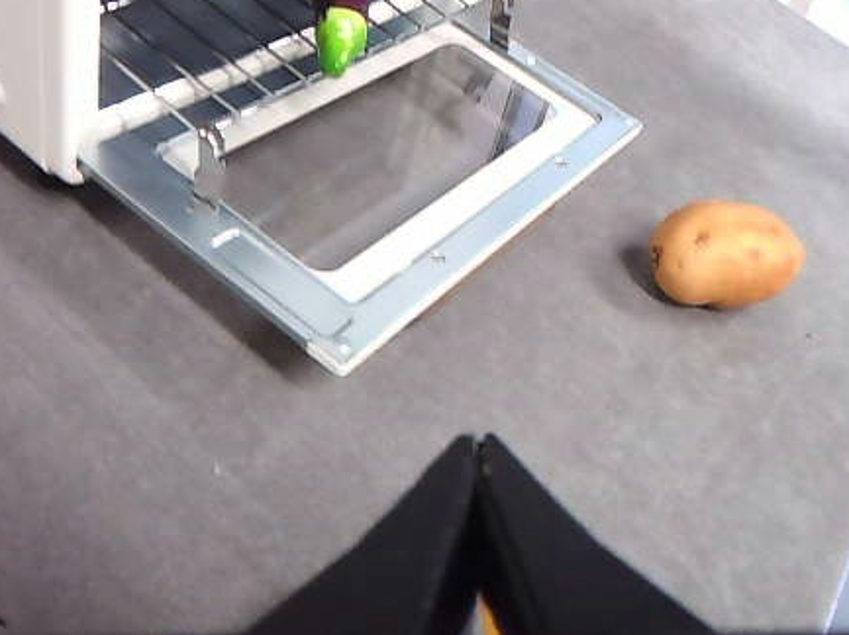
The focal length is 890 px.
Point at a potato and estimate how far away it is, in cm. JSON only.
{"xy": [730, 255], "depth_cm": 50.0}
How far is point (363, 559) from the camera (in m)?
0.09
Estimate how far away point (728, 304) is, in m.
0.52
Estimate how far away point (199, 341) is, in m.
0.41
